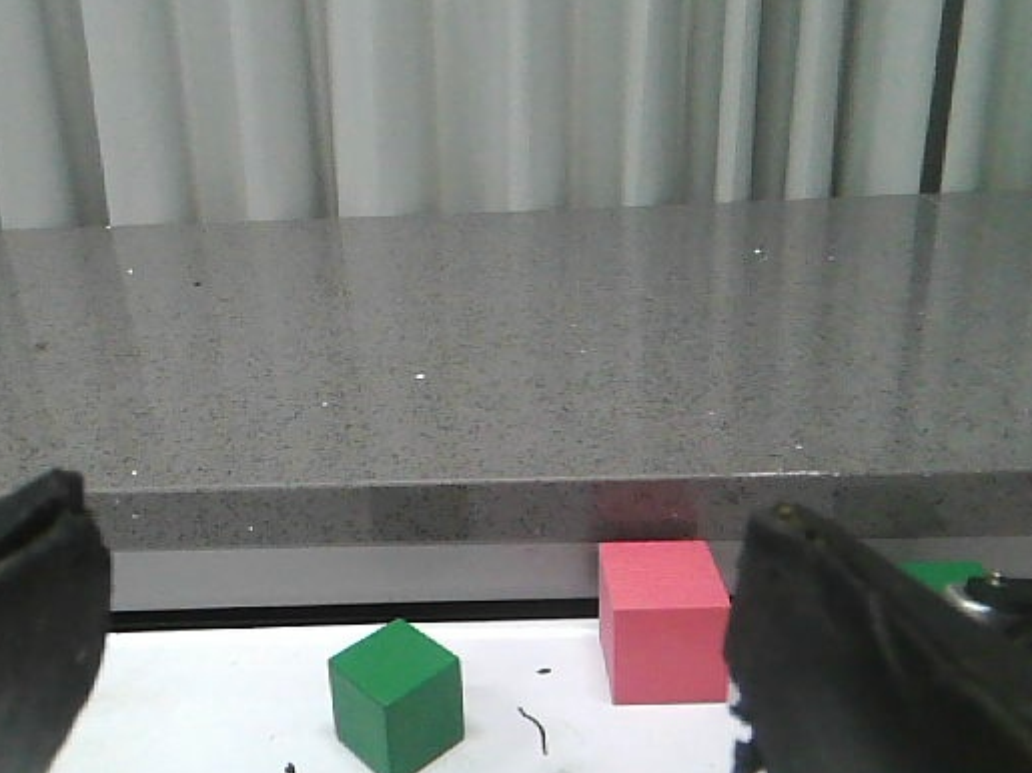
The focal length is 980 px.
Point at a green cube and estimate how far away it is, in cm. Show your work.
Pixel: (393, 681)
Edges: (358, 642), (439, 756)
Span in pixels = √((439 - 358)² + (756 - 642)²) = 140 px
True span ≈ 6.8 cm
Distance = focal length · true span / span in pixels = 980 · 6.8 / 140 = 47.6 cm
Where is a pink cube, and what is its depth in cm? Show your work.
Pixel: (666, 601)
Edges: (664, 541), (664, 701)
Span in pixels = 701 - 541 = 160 px
True span ≈ 8.3 cm
Distance = focal length · true span / span in pixels = 980 · 8.3 / 160 = 50.8 cm
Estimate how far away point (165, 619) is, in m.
0.610
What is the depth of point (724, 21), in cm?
108.2
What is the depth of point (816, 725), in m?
0.090
